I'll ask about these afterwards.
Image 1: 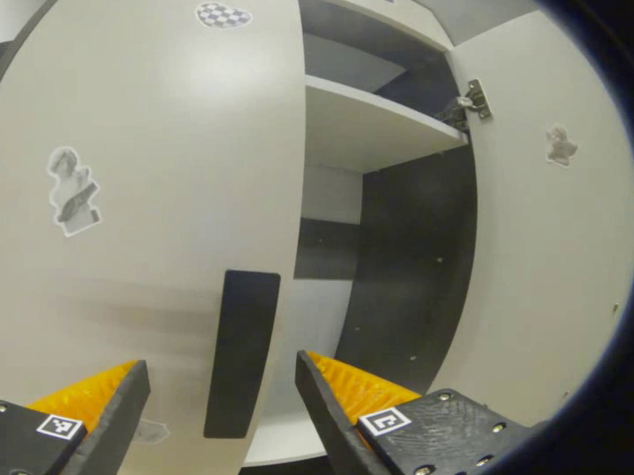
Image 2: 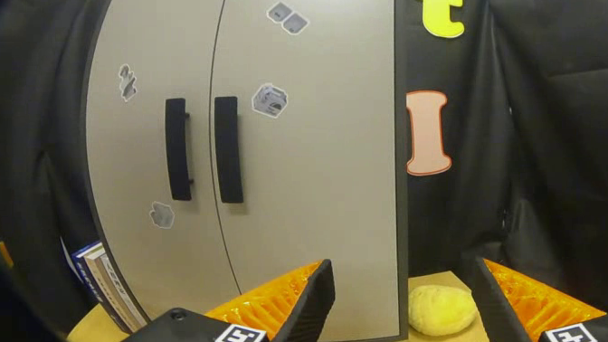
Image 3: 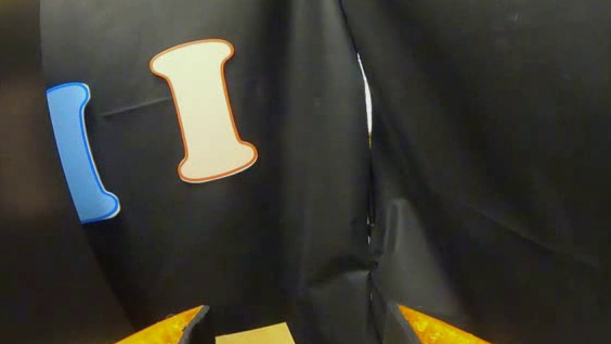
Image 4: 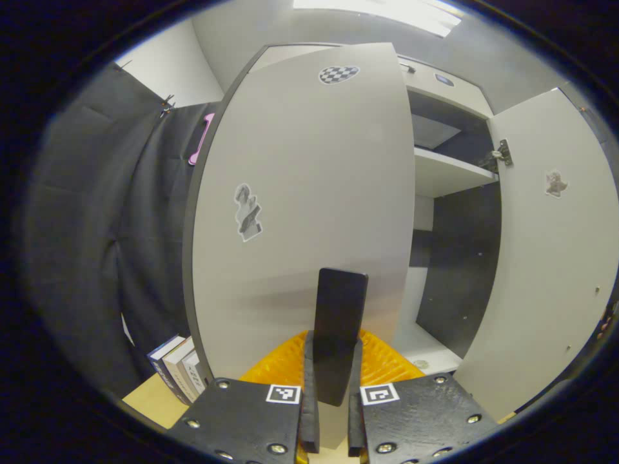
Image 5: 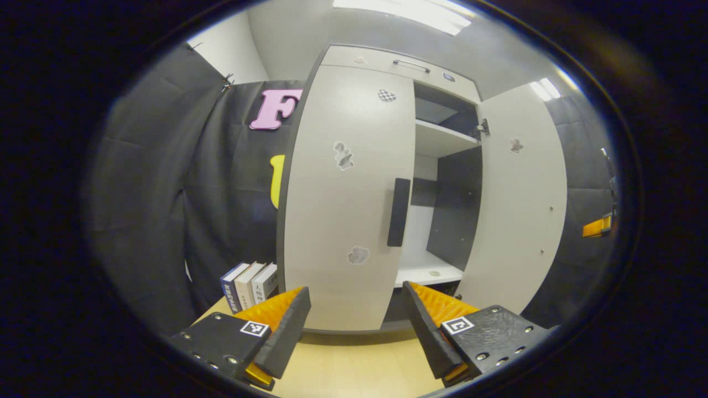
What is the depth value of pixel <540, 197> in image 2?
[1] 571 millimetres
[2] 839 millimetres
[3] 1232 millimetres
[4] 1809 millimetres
[1]
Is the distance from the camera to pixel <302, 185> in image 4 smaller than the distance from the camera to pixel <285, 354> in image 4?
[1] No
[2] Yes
[1]
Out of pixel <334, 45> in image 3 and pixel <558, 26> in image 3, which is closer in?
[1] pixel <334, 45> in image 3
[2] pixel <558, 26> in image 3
[2]
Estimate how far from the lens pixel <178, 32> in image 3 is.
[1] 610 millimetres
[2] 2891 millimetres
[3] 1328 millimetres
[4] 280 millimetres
[1]
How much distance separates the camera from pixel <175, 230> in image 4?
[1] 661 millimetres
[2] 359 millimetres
[1]
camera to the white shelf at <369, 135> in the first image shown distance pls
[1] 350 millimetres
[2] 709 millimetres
[1]
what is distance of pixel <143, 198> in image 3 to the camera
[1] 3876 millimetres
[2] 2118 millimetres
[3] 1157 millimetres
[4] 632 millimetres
[4]
